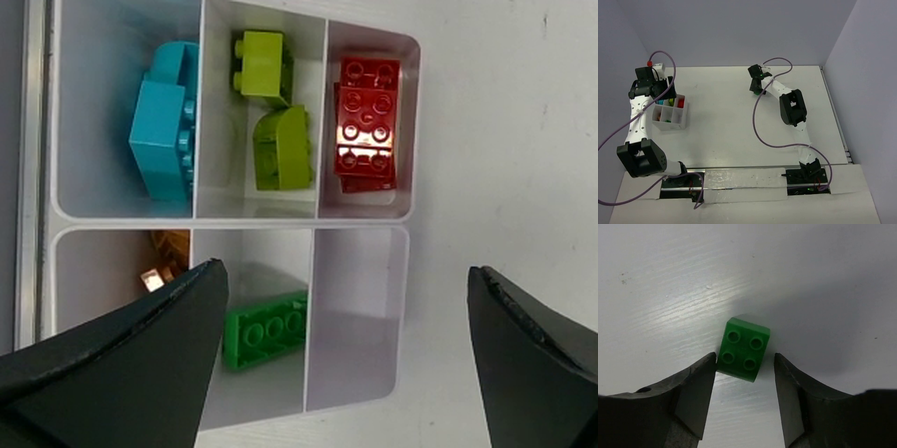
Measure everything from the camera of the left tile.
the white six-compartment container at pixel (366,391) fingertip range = 16.3 centimeters
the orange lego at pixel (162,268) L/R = Left
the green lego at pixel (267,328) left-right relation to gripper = Left
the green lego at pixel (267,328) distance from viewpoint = 31.1 centimeters
